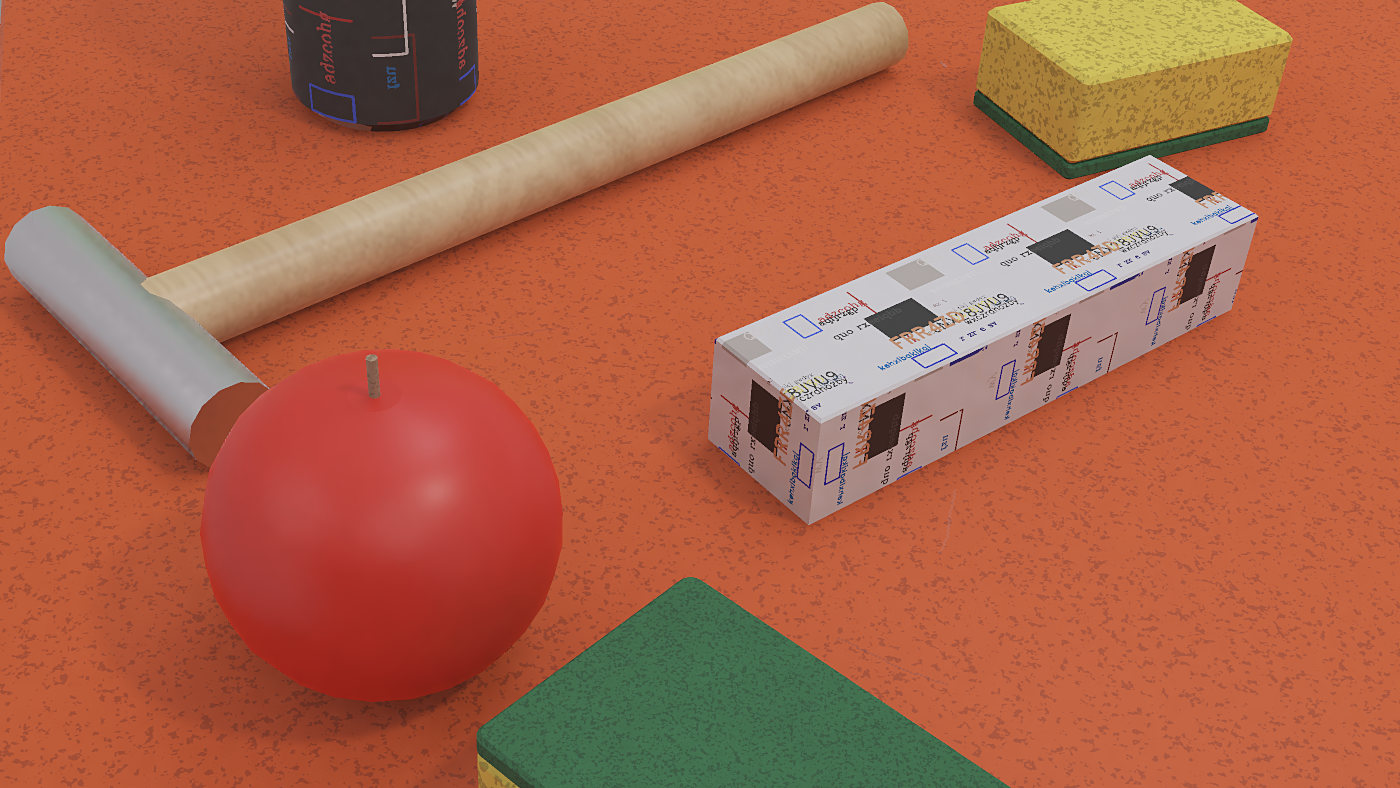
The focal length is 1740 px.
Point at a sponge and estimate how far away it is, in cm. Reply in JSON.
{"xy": [1127, 77], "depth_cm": 59.7}
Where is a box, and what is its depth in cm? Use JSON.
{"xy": [972, 334], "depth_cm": 47.5}
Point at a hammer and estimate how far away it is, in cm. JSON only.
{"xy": [398, 224], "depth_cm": 53.3}
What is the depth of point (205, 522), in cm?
38.4
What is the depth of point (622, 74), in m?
0.660
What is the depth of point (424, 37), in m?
0.594
